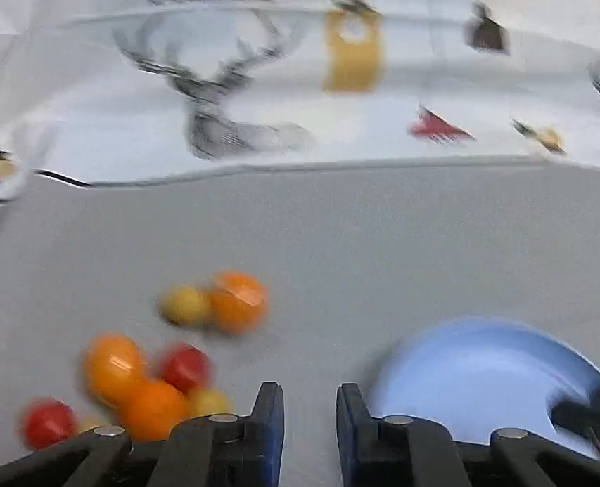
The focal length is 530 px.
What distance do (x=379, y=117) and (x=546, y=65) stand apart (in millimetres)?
259

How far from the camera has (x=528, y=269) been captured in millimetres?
431

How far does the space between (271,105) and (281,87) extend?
22mm

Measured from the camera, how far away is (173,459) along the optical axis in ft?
0.273

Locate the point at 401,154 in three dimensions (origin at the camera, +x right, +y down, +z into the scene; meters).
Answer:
(0.103, -0.091, 0.524)

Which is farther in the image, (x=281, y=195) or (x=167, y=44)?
(x=167, y=44)

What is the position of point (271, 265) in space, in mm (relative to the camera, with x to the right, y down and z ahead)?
(-22, 17, 391)

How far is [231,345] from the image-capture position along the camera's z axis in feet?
1.100

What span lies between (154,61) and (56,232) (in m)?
0.223

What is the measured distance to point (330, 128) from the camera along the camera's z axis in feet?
1.766

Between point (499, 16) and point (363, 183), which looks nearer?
point (363, 183)

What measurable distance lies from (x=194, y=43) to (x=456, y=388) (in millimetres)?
411

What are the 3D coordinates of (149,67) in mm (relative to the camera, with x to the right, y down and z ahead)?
(-154, -180, 500)

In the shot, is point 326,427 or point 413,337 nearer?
point 326,427

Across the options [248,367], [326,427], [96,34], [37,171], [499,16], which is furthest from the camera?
[499,16]

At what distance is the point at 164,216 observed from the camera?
409 mm

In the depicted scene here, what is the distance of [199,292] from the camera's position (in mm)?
336

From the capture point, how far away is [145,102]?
49.9cm

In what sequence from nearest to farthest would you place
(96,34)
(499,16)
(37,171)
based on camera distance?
(37,171) → (96,34) → (499,16)

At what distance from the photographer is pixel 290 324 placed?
356 millimetres

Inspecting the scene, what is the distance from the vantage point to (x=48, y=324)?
0.316 m

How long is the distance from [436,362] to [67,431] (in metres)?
0.234

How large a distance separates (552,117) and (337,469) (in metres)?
0.574
